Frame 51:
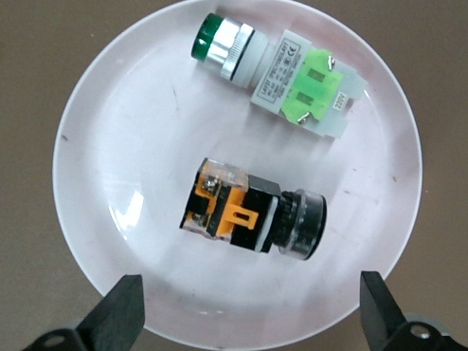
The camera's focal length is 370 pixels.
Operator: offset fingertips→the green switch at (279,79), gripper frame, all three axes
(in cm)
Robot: 1.1 cm to the right, 9.0 cm up and 1.2 cm forward
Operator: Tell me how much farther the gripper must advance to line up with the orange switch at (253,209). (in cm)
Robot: ~0.9 cm
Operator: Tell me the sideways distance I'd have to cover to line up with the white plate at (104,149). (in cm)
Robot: 8.0 cm to the left
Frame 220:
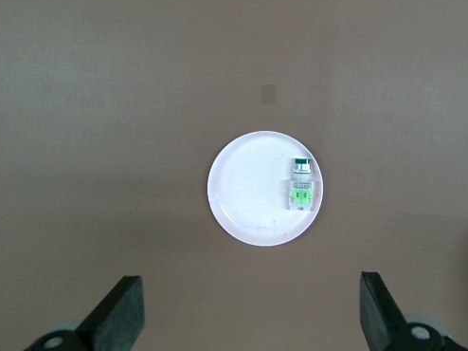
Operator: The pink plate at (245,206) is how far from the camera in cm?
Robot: ~60.3 cm
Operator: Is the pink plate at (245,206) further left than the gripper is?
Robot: yes
